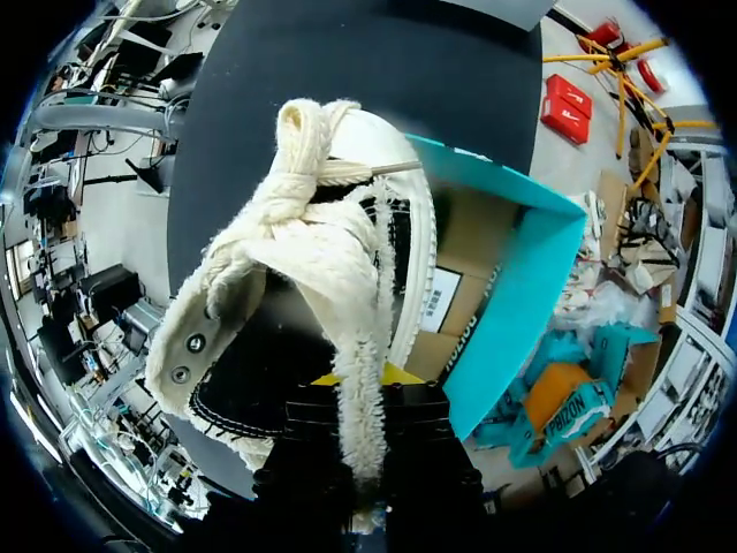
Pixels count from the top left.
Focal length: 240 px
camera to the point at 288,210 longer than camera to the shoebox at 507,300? Nope
